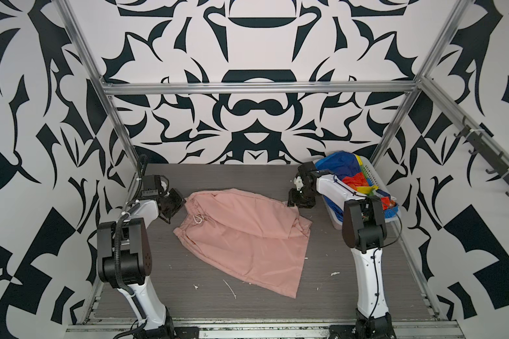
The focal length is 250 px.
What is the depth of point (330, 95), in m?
1.015
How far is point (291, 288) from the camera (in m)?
0.851
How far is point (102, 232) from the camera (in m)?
0.518
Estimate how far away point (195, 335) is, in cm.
75.8
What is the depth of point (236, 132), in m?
1.141
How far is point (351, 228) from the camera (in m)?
0.629
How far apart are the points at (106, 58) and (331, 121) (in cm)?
93.3
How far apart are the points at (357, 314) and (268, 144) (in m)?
0.779
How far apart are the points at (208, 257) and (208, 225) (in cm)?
13.5
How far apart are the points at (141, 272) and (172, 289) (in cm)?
40.8
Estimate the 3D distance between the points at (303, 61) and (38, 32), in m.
0.819
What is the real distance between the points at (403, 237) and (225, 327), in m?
0.808
